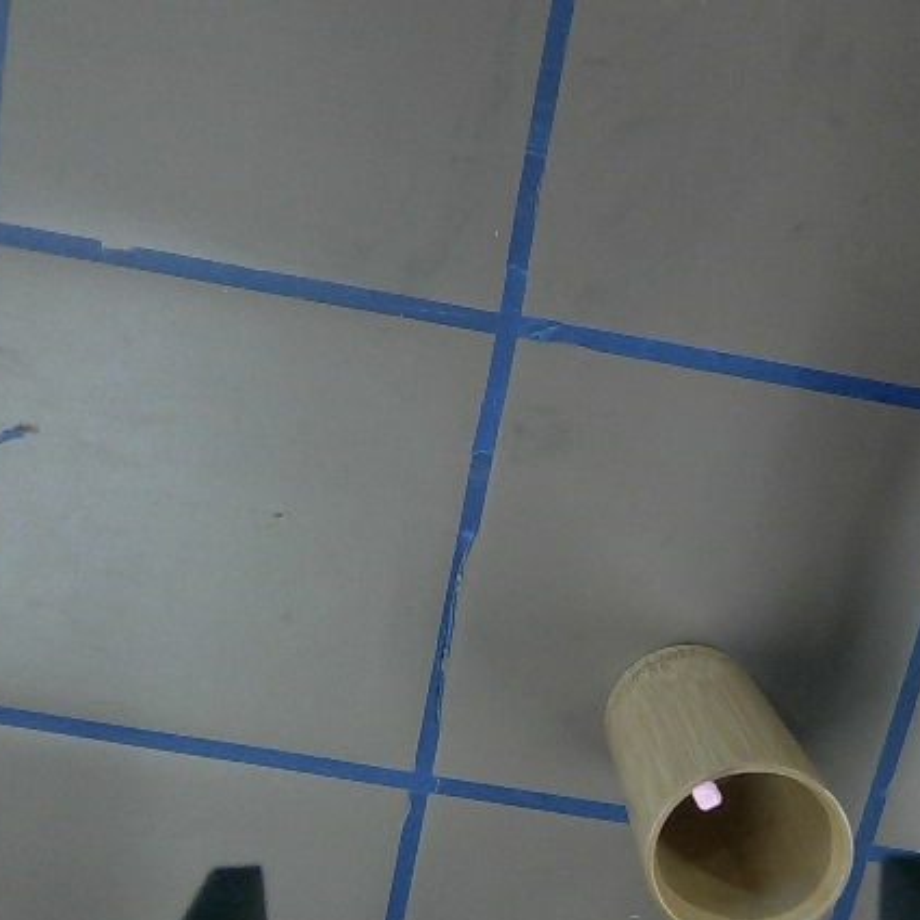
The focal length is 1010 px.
What's the forward offset of the bamboo holder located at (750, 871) from the fingertips along the tool axis? Report lengths in meters. A rough figure will do. Tell me briefly.
=> Around 0.27 m forward.
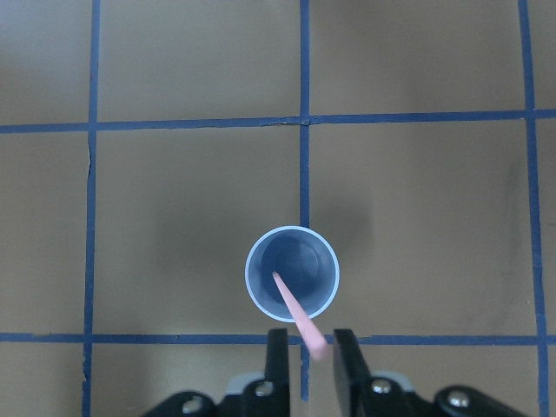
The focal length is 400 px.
What's the forward offset of the pink chopstick from the fingertips along the tool axis? Report lengths in meters. A rough figure will do. Tell me briefly.
=> Around 0.07 m forward.
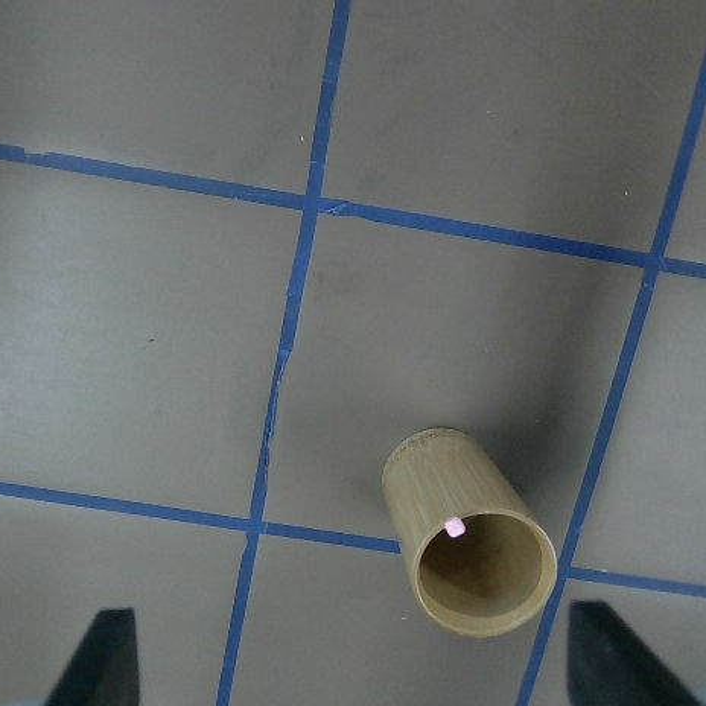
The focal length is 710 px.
What's the forward offset of the bamboo holder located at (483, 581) from the fingertips along the tool axis? Report lengths in meters. A rough figure will do. Tell me briefly.
=> Around 0.28 m forward.
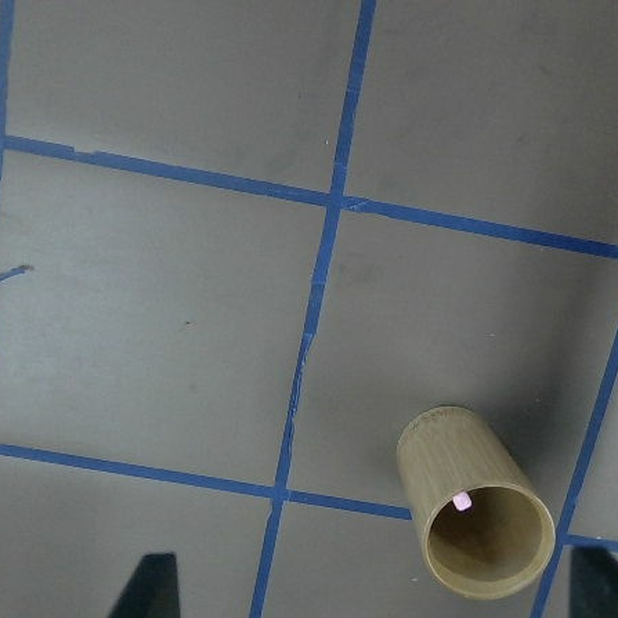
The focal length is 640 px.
What's the forward offset of the bamboo holder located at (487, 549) from the fingertips along the tool axis? Report lengths in meters. A rough figure will do. Tell me briefly.
=> Around 0.27 m forward.
